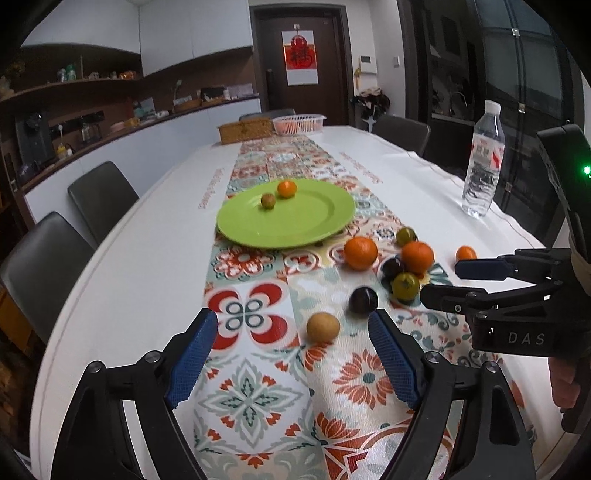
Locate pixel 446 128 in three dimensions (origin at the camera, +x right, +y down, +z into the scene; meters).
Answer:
(1.514, -1.210, 1.625)

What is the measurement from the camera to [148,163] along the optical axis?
1307 millimetres

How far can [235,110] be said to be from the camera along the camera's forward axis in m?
1.643

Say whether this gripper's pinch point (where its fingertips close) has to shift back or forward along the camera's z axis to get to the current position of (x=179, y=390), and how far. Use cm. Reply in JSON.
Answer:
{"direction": "back", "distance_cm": 6.7}

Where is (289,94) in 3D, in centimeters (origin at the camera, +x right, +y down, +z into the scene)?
(-3.3, -165.2, 198.5)

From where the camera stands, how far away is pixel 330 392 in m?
0.151

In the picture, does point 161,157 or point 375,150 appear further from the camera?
point 161,157

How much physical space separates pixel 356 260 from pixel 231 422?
7.82 inches

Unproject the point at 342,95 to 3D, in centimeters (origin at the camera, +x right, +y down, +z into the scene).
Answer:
(54.7, -169.7, 202.1)

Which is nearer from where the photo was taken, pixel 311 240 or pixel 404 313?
pixel 404 313

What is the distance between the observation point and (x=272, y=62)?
1.742 meters

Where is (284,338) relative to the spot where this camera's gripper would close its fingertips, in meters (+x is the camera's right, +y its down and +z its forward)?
(-0.008, 0.045, 0.066)

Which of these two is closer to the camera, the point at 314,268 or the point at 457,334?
the point at 457,334

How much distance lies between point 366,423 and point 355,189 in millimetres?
401

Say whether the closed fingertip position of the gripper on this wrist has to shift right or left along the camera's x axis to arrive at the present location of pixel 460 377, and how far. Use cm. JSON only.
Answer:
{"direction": "right", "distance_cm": 6.3}

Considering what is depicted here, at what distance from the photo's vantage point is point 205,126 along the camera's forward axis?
5.472ft

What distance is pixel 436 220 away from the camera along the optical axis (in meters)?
0.323

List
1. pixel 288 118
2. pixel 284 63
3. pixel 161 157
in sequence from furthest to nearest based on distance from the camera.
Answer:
pixel 284 63 → pixel 161 157 → pixel 288 118

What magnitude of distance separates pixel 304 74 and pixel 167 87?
141.5 centimetres

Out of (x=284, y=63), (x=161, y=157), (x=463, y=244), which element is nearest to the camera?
(x=463, y=244)

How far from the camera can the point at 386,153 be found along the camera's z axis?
0.645 metres

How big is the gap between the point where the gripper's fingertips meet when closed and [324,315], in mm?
64

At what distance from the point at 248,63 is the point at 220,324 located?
231.8cm

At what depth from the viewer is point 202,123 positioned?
164.8 centimetres

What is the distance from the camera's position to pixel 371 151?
655mm

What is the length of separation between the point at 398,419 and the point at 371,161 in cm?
60.5

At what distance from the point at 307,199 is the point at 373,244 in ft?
0.603
